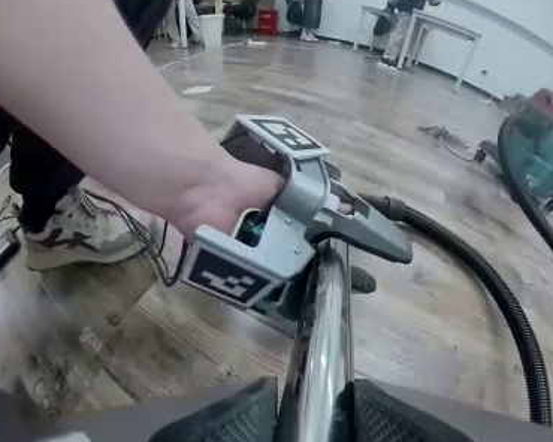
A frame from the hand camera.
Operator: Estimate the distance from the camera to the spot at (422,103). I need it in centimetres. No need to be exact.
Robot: 127
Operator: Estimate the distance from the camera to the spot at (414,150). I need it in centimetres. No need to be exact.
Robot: 73
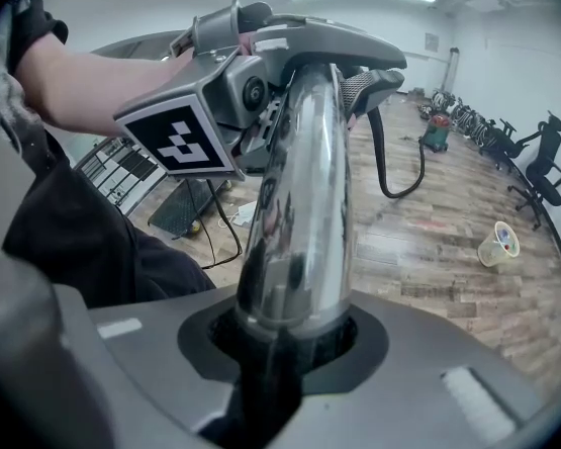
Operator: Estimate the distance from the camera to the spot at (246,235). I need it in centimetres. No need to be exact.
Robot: 114
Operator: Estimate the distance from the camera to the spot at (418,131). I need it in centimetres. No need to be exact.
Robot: 161
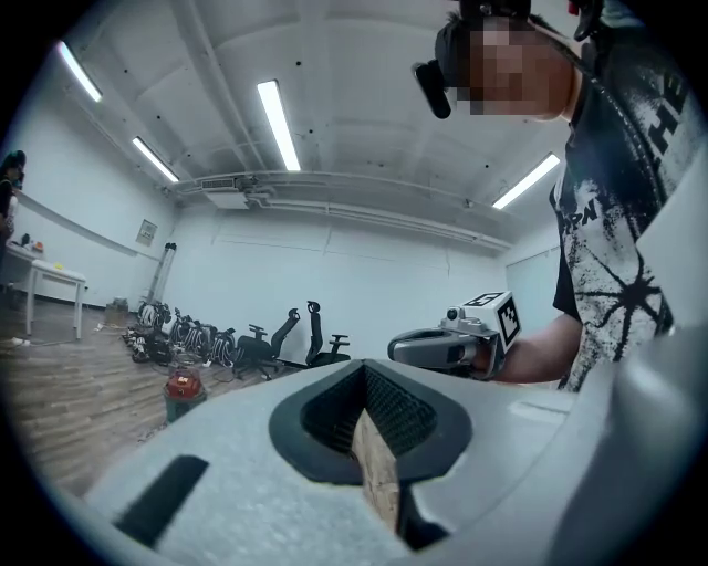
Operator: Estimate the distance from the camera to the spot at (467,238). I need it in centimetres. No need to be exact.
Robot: 284
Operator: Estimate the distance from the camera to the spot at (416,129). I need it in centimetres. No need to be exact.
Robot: 193
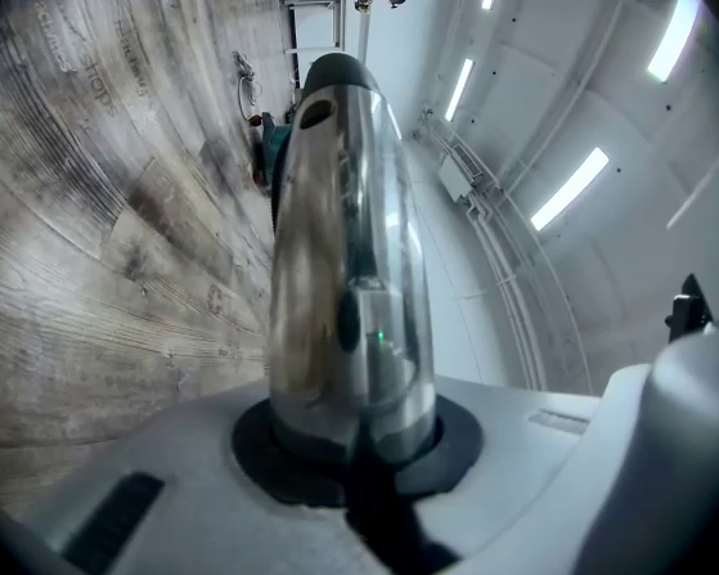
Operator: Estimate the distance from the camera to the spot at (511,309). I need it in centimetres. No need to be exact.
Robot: 241
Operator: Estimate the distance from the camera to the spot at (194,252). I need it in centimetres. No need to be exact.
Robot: 31
